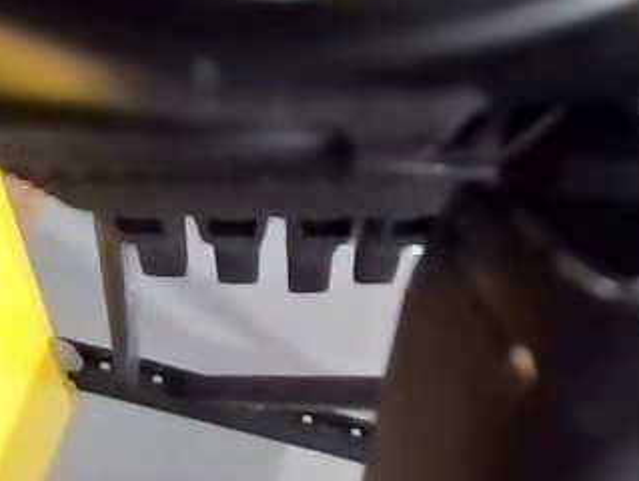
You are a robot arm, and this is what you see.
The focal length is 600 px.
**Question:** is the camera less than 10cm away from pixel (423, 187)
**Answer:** Yep

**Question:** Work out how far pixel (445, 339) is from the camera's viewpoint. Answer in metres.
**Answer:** 0.057m

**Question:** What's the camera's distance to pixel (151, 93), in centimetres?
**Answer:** 5.2cm

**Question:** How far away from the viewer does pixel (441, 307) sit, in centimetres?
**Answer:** 5.8cm

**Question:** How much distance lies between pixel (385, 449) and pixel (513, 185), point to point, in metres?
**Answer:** 0.030m

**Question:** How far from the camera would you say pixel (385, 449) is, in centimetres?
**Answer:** 6.4cm

